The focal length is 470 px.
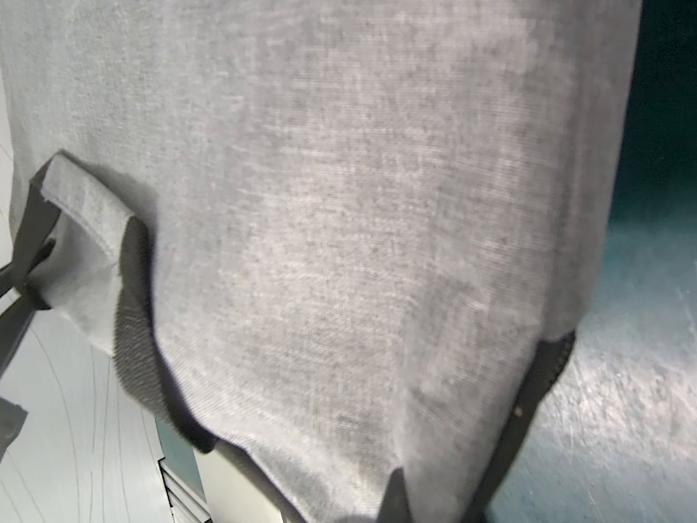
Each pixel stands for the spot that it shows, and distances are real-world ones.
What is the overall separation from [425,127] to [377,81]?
0.036 ft

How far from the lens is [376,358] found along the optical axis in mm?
91

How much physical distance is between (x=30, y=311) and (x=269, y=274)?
0.219 meters

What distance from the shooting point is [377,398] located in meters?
0.094

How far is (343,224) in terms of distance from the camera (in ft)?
0.287

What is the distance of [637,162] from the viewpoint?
130 millimetres

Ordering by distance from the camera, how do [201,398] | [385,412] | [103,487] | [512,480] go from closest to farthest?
1. [385,412]
2. [201,398]
3. [512,480]
4. [103,487]

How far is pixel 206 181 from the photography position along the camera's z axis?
0.122 m

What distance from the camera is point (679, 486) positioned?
14.3 centimetres

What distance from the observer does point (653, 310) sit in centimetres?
13.6

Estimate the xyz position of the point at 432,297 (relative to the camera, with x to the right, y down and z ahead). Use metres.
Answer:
(0.014, 0.005, 0.076)

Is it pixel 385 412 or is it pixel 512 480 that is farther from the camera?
pixel 512 480

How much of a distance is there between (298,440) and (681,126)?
128mm

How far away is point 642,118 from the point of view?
12.7cm

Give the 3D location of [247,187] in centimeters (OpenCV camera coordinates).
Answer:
(-2.1, -1.5, 10.7)

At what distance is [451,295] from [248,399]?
2.90 inches

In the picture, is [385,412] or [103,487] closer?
[385,412]

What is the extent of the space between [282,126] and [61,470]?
0.786 metres

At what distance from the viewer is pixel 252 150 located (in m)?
0.102

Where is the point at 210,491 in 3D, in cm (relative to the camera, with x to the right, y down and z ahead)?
(-14.6, 23.4, 56.0)

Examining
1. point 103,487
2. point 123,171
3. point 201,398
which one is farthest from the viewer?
point 103,487

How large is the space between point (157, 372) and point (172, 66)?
9.3 centimetres

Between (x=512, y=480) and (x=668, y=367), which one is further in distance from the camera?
(x=512, y=480)
